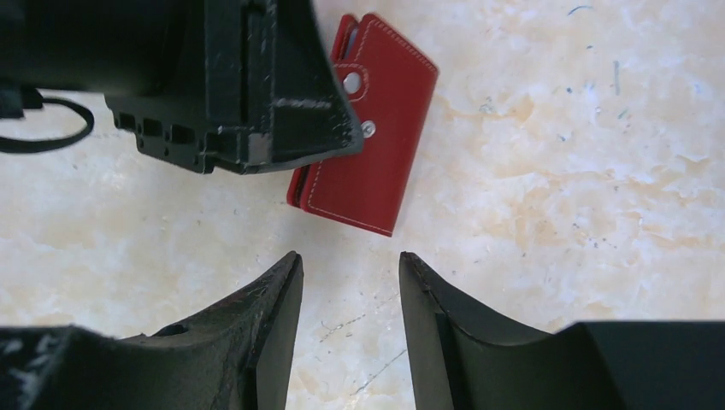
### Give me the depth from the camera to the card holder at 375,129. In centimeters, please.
Maybe 19.5 cm.

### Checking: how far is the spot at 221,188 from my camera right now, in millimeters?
That's 223 mm.

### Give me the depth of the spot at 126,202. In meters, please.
Its depth is about 0.216 m.

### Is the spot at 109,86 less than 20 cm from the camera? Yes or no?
Yes

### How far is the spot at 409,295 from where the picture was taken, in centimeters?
Roughly 12.3 cm from the viewpoint.

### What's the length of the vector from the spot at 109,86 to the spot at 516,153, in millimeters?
It comes to 229 mm.

